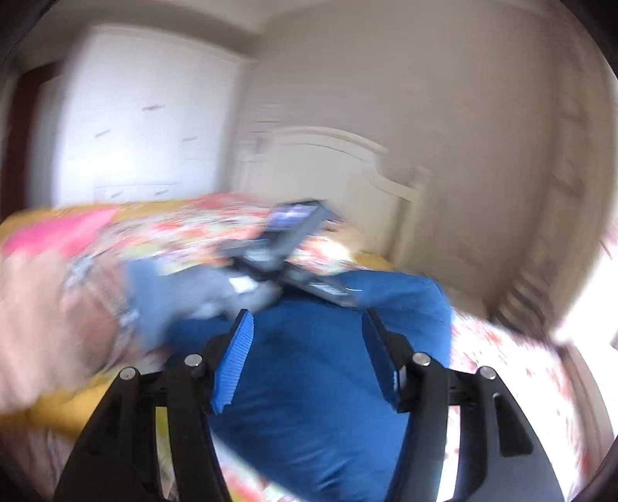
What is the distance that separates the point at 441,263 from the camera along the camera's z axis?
1.089 metres

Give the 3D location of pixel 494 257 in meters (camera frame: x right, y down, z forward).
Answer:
(0.903, 0.011, 0.913)

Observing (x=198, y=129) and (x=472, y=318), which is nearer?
(x=472, y=318)

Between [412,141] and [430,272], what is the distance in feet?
2.297

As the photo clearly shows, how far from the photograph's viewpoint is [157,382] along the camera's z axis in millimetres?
64

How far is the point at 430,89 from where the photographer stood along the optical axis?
3.185 feet

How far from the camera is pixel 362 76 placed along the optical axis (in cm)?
119.9

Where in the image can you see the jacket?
(321, 386)

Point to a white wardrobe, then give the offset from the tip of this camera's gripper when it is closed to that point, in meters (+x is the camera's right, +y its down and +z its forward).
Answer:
(135,116), offset (-1.350, -1.123, 1.146)

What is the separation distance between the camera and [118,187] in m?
1.396

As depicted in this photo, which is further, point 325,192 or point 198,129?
point 198,129

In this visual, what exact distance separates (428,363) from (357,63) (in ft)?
5.748

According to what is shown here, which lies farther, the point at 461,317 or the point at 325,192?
the point at 325,192

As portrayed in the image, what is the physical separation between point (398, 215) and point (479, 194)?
45.4cm

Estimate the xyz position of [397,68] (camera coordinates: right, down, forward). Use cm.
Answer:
(53.8, -113.0, 105.5)

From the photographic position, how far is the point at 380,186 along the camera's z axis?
1223 millimetres

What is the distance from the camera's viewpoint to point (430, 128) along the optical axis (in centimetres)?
102.9

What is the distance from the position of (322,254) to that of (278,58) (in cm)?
197.0

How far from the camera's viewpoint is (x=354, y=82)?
1239 millimetres
